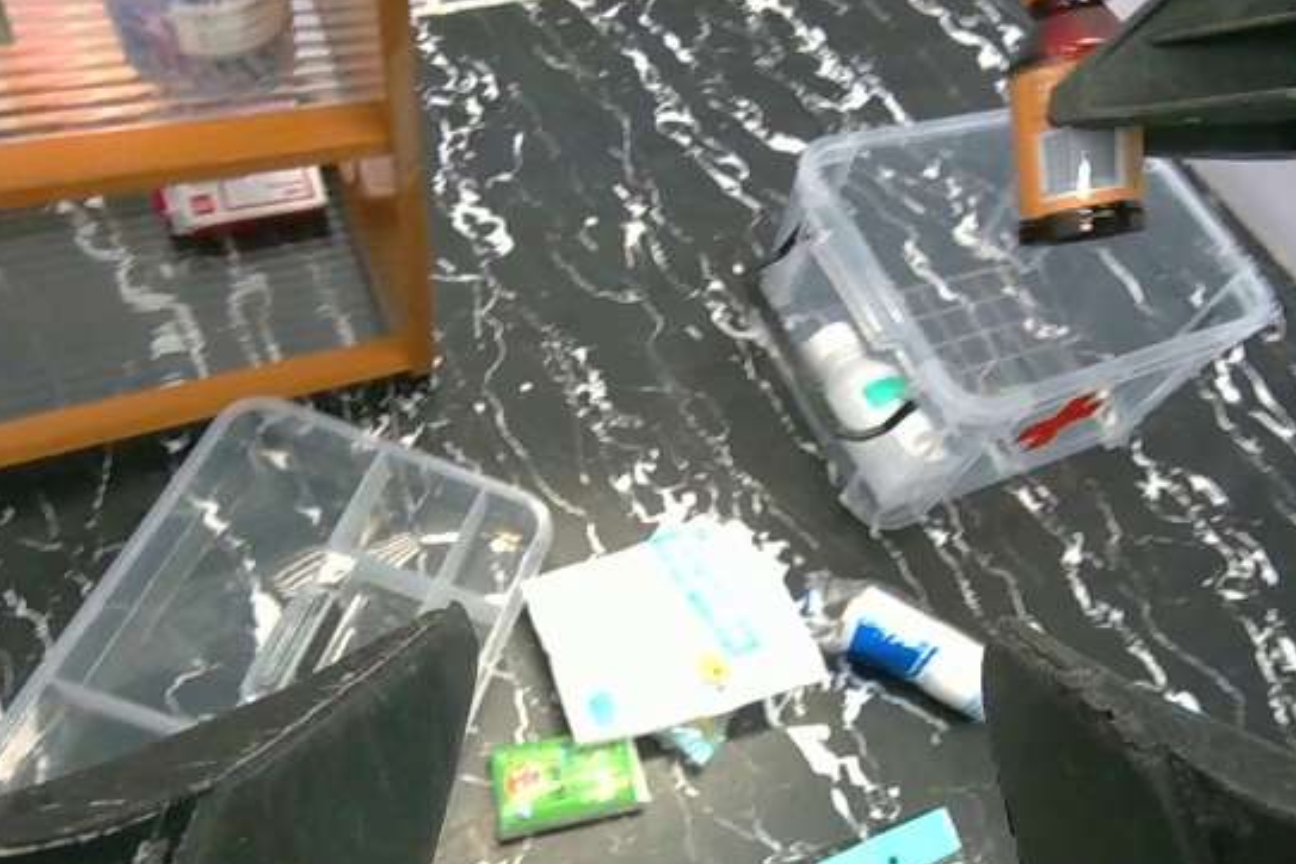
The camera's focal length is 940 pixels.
<question>What would you say the width of the green box at (557, 781) is? Reply in plain English.</question>
<answer>From the image, the width of the green box at (557, 781) is estimated at 3.4 centimetres.</answer>
<question>What would the green box at (557, 781) measure tip to tip? Reply in plain English.</question>
<answer>The real-world length of the green box at (557, 781) comes to approximately 5.8 centimetres.</answer>
<question>which is deeper the green box at (557, 781) or the brown bottle at (1077, 177)
Reply in plain English.</question>
<answer>When the green box at (557, 781) and the brown bottle at (1077, 177) are compared by camera distance, the farther is the green box.</answer>
